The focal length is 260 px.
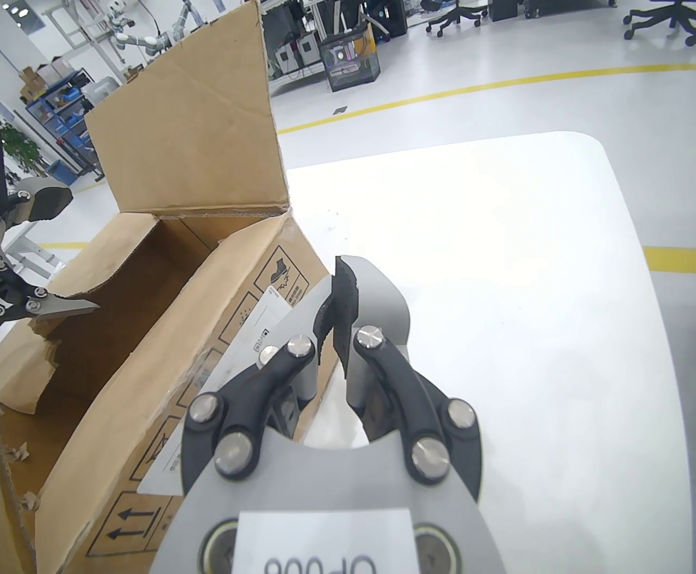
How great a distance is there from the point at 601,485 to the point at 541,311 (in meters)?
0.137

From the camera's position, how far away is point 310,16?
280.0 cm

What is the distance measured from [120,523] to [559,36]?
3.187 m

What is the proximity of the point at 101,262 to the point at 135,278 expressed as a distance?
0.060 m

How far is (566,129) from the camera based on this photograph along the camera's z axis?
119.7 cm

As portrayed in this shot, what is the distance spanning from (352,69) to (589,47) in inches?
72.81

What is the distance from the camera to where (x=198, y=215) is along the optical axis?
0.247 meters

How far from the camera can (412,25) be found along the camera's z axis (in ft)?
10.132

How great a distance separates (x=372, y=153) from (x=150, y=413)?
177.3cm

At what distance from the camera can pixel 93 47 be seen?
11.947 feet

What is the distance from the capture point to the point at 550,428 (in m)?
0.185

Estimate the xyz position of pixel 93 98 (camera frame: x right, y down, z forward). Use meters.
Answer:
(-3.885, -2.836, 3.828)

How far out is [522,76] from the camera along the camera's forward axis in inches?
62.94

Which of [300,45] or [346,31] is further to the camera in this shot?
[300,45]

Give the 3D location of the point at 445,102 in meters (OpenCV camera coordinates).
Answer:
(0.731, -1.187, 1.724)

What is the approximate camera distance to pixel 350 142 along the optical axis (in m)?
1.836

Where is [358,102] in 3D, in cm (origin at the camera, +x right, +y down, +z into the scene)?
(17.4, -149.3, 220.3)

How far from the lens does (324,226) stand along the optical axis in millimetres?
423

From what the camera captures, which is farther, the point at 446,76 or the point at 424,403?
the point at 446,76

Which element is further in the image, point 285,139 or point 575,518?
point 285,139

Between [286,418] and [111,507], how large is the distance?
0.101 m

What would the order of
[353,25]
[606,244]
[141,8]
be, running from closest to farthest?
[606,244] → [353,25] → [141,8]

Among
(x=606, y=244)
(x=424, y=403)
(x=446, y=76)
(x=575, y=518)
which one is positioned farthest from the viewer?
(x=446, y=76)
